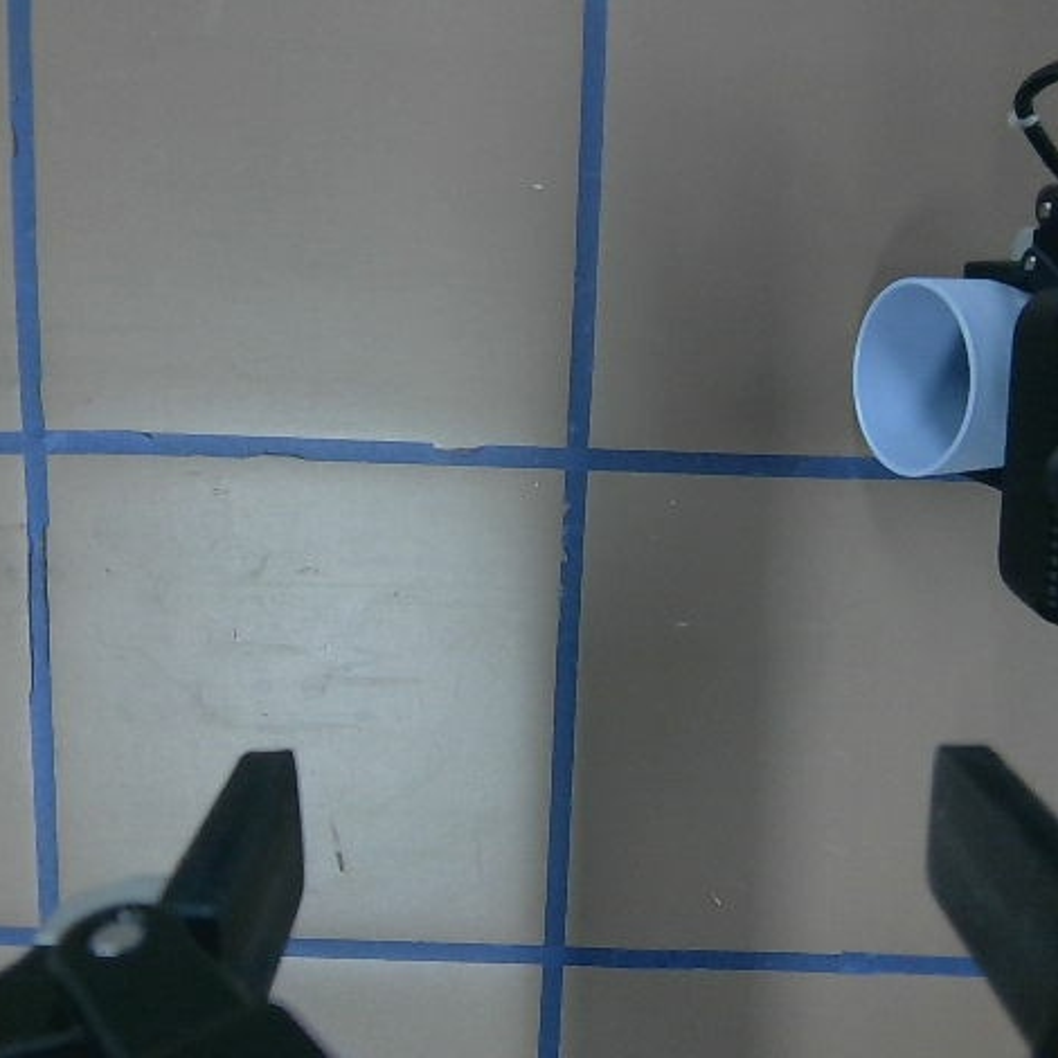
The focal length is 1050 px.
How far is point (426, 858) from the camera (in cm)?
49.3
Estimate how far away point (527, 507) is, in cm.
46.7
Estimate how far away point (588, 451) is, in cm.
46.3
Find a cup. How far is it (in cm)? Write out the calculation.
Pixel: (935, 377)
Endpoints: (918, 476), (948, 278)
Apparent size = sqrt((948 - 918)**2 + (476 - 278)**2) = 200 px
True size ~ 7.5 cm
Distance from the camera = focal length * true size / apparent size = 1050 * 7.5 / 200 = 39.4 cm
